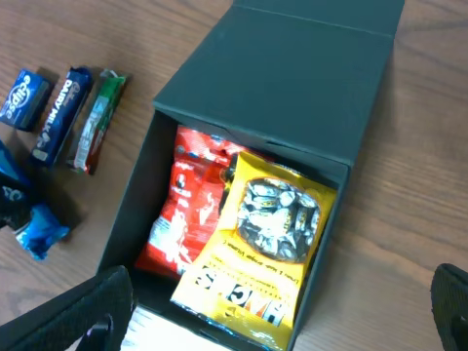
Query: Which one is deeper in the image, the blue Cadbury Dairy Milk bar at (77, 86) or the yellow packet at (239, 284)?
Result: the blue Cadbury Dairy Milk bar
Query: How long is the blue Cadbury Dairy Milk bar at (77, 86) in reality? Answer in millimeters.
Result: 138 mm
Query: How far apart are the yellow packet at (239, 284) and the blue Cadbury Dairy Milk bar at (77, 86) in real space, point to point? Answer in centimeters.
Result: 32.9 cm
